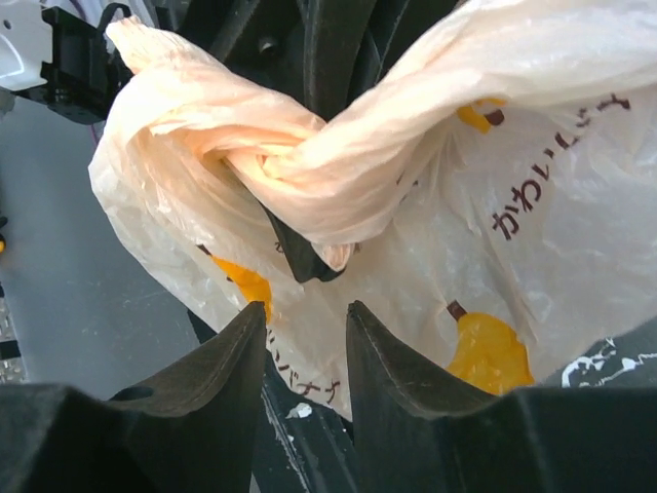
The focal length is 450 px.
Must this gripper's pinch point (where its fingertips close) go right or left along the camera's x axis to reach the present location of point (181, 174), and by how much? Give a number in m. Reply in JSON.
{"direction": "left", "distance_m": 0.035}

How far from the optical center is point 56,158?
2.032 feet

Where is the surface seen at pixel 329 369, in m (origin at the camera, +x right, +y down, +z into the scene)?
(0.000, 0.048, 0.172)

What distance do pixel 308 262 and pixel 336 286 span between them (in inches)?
0.93

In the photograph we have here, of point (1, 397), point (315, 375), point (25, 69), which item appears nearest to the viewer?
point (1, 397)

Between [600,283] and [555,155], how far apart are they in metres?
0.046

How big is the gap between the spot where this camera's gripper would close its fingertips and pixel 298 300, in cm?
1.6

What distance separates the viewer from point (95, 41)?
0.410m

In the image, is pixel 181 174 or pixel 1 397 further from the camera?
pixel 181 174

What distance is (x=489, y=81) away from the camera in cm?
9.5

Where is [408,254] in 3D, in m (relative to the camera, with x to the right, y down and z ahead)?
(0.031, 0.003, 0.179)

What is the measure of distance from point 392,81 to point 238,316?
74 mm

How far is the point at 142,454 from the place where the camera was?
0.141 feet

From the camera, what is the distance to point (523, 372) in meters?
0.165

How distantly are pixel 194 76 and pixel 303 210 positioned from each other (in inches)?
1.80

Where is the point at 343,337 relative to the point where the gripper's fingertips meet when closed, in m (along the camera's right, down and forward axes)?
(0.014, 0.015, 0.027)

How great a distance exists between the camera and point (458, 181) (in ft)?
0.516

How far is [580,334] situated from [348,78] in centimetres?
11.5

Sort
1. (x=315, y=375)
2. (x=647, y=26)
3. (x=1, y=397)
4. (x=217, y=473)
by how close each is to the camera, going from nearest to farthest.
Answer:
1. (x=1, y=397)
2. (x=217, y=473)
3. (x=647, y=26)
4. (x=315, y=375)

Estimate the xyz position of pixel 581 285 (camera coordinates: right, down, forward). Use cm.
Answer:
(8.2, 1.3, 14.7)

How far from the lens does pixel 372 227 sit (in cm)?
13.7

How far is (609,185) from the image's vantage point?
130 millimetres

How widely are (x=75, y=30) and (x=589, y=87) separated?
0.438m

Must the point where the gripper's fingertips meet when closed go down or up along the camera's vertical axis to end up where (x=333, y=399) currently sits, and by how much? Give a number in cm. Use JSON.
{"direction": "down", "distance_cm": 4.0}

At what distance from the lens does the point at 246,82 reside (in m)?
0.122

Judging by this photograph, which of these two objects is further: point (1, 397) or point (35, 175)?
point (35, 175)

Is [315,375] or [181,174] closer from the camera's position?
[181,174]
